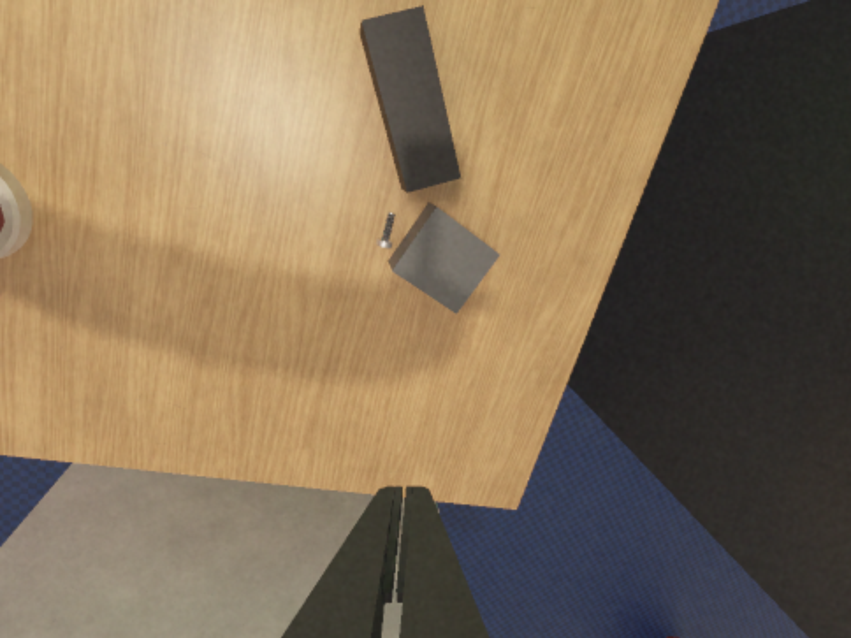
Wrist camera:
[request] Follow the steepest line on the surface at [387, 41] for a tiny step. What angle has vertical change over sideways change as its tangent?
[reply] 0 deg
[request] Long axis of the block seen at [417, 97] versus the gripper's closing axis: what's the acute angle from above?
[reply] 76 deg
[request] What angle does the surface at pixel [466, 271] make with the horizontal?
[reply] 0 deg
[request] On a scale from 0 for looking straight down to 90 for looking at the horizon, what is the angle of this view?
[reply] 21 deg
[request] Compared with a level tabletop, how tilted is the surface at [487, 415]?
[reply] 0 deg
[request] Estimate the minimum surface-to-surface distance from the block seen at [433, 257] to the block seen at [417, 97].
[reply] 18 mm
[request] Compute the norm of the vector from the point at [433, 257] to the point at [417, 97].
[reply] 128 mm
